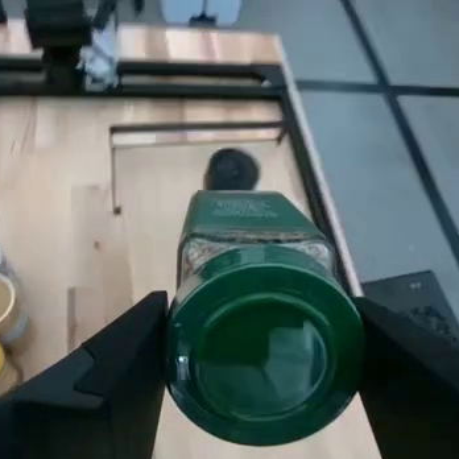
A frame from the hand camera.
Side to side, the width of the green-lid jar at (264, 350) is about 4.0 cm.
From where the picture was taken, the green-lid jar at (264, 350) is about 9.0 cm away.
